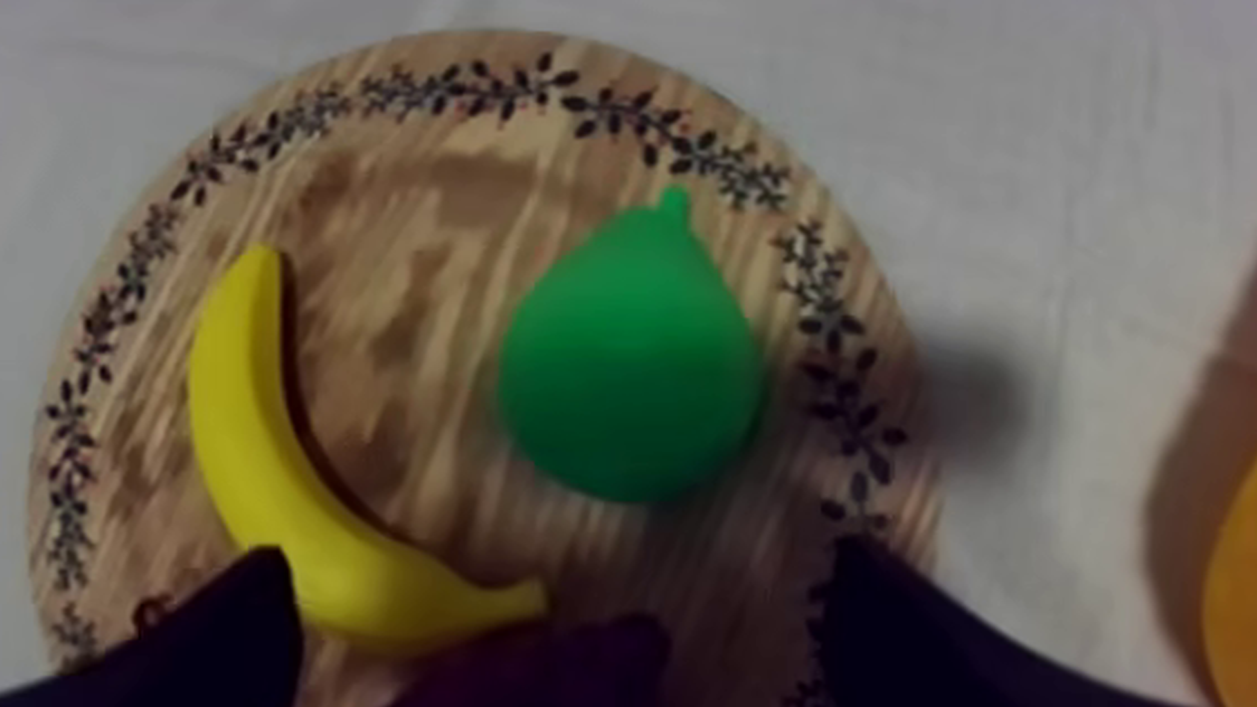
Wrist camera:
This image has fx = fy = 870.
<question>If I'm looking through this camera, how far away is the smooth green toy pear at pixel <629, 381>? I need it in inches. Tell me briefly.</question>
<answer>The distance between the lens and the smooth green toy pear at pixel <629, 381> is 8in.</answer>
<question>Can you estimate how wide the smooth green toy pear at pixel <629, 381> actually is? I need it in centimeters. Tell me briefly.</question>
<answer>The real width of the smooth green toy pear at pixel <629, 381> is roughly 6cm.</answer>
